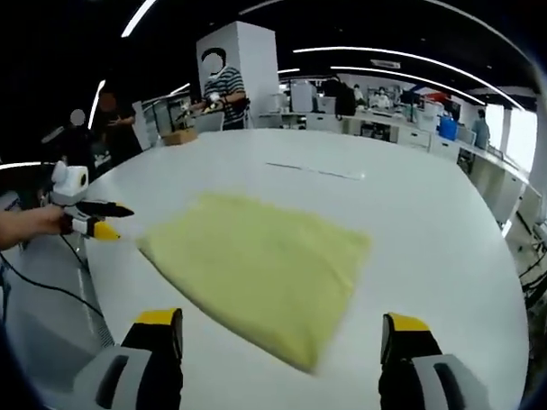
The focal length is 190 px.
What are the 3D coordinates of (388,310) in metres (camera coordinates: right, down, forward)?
(0.130, 0.115, 0.161)

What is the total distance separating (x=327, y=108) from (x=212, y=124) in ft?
4.798

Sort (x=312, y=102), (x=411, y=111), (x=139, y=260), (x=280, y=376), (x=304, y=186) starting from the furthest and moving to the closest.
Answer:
(x=411, y=111) > (x=312, y=102) > (x=304, y=186) > (x=139, y=260) > (x=280, y=376)

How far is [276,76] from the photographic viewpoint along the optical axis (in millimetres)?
2892

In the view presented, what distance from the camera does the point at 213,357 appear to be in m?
0.140

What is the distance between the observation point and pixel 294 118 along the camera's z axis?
9.124ft

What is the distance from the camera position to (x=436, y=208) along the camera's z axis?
0.319 meters

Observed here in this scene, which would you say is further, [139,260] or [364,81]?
[364,81]

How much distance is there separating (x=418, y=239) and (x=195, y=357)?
0.367m

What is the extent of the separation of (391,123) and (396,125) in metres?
0.078

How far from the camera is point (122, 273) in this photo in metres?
0.246

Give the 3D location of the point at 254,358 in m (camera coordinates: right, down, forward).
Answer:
(-0.020, 0.145, 0.138)

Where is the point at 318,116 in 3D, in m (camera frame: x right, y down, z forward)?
(0.559, -1.136, 2.200)

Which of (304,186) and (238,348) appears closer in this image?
(238,348)

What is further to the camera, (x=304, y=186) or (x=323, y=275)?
(x=304, y=186)

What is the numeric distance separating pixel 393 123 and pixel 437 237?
7.058ft

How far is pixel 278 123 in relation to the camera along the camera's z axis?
3.060 m

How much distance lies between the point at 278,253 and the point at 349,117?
2375 millimetres

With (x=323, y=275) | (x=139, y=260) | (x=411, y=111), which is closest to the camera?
(x=323, y=275)

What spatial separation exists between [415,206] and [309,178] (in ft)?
0.881

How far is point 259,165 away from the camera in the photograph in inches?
23.26

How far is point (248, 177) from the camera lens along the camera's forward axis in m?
0.511

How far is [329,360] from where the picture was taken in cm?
12.6
